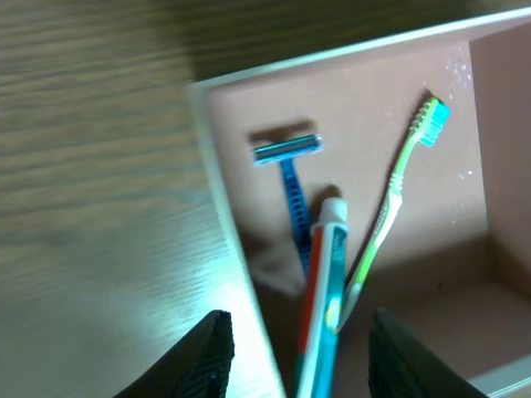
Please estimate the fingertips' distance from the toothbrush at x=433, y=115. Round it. About 8 inches.
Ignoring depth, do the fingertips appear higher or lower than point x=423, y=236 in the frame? Lower.
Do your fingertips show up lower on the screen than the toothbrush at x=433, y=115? Yes.
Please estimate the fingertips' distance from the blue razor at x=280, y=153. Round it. About 6 inches.
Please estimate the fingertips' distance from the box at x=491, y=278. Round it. About 10 inches.
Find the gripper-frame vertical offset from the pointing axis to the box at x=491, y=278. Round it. 4 inches down.
